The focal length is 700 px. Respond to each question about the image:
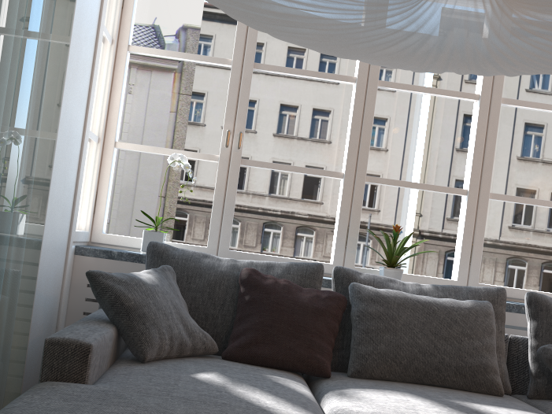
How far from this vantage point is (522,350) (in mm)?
3270

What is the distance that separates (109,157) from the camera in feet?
12.3

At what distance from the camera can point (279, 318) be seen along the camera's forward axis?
2920 millimetres

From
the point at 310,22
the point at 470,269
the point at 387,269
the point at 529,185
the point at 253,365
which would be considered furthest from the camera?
the point at 529,185

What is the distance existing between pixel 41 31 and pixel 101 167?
139 centimetres

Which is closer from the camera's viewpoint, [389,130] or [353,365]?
[353,365]

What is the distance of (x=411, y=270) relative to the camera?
53546 mm

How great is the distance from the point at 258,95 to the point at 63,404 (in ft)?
195

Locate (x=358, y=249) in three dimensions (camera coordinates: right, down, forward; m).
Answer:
(6.75, 3.53, 57.25)

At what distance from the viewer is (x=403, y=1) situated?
1.46 meters

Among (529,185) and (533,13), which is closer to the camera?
(533,13)

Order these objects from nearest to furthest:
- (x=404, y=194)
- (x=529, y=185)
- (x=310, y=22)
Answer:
(x=310, y=22) → (x=529, y=185) → (x=404, y=194)

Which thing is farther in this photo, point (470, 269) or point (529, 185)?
point (529, 185)

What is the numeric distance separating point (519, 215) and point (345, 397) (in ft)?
170

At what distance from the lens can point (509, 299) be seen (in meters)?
3.87

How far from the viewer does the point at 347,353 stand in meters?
3.04

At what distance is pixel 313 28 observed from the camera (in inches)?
64.7

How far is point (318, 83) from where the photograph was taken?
2334 inches

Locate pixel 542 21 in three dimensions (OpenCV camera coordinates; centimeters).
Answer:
(54, -38, 146)

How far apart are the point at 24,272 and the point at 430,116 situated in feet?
176

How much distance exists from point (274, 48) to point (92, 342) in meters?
59.7

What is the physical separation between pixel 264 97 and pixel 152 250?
57977 mm

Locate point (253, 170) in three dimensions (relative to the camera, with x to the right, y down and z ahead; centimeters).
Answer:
(-191, -315, 6020)
